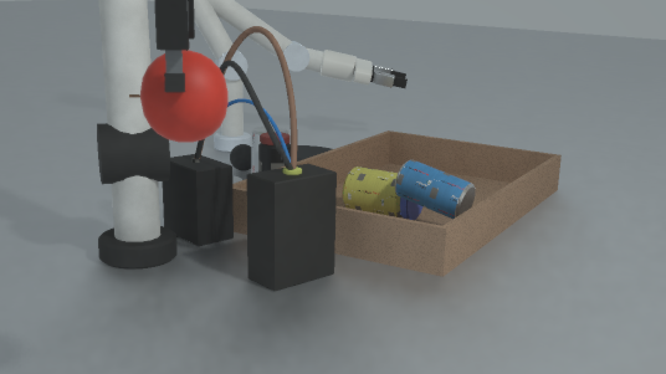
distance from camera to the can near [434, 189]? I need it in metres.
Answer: Looks like 1.38 m.
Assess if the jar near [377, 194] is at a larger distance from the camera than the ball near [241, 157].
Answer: No
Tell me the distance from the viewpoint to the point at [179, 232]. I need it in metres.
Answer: I'd say 1.40 m.
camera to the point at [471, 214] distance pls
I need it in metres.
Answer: 1.32 m, roughly.
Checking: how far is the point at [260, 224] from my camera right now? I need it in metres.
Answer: I'd say 1.19 m.
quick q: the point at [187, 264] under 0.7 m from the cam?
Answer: No
